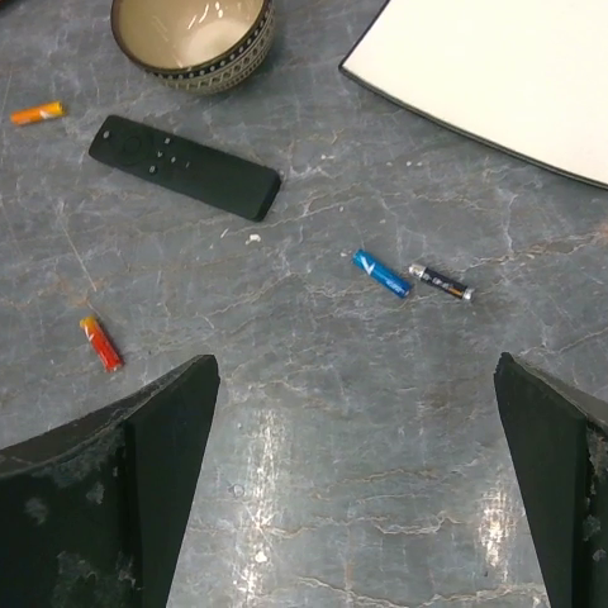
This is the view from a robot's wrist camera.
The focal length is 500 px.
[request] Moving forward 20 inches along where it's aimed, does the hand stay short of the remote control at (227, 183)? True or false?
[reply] False.
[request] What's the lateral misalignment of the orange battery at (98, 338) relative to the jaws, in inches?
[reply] Looks like 6.9 inches left.
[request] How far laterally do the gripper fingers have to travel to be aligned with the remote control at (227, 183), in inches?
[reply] About 3.5 inches left.
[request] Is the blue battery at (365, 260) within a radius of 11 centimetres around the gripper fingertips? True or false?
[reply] False.
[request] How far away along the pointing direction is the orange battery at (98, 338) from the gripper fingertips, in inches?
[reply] Something like 4.6 inches.
